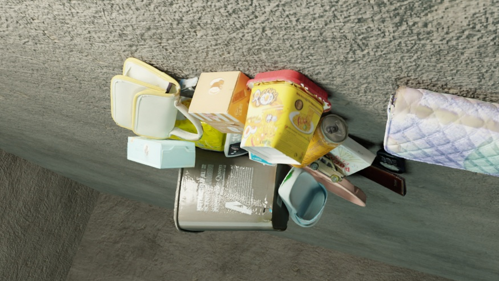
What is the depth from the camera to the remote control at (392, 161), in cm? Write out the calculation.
Edges: (376, 155), (405, 169)
Actual size parallel to the image plane: about 6.4 cm
Size in pixels = sqrt((405 - 376)^2 + (169 - 155)^2) = 32 px
Focal length: about 520 px
Distance = focal length * actual size / size in pixels = 520 * 6.4 / 32 = 104.0 cm
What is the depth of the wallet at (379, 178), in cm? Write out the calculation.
Edges: (360, 170), (406, 193)
Actual size parallel to the image plane: about 10.9 cm
Size in pixels = sqrt((406 - 360)^2 + (193 - 170)^2) = 51 px
Distance = focal length * actual size / size in pixels = 520 * 10.9 / 51 = 111.1 cm
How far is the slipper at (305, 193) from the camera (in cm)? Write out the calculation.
Edges: (282, 181), (321, 215)
Actual size parallel to the image plane: about 11.8 cm
Size in pixels = sqrt((321 - 282)^2 + (215 - 181)^2) = 52 px
Distance = focal length * actual size / size in pixels = 520 * 11.8 / 52 = 118.0 cm
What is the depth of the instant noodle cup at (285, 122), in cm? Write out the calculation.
Edges: (285, 69), (285, 164)
Actual size parallel to the image plane: about 14.9 cm
Size in pixels = 164 - 69 = 95 px
Distance = focal length * actual size / size in pixels = 520 * 14.9 / 95 = 81.6 cm
